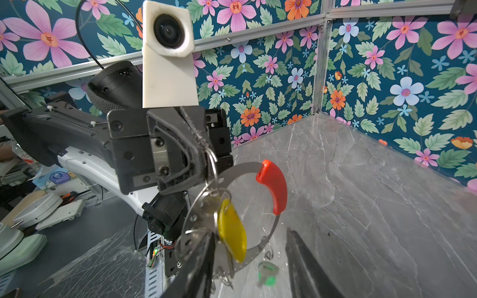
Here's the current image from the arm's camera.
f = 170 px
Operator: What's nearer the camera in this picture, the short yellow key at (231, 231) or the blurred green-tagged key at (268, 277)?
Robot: short yellow key
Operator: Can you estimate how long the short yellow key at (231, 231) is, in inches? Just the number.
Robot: 1.4
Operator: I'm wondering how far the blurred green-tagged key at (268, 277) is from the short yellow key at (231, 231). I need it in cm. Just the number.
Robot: 36.0
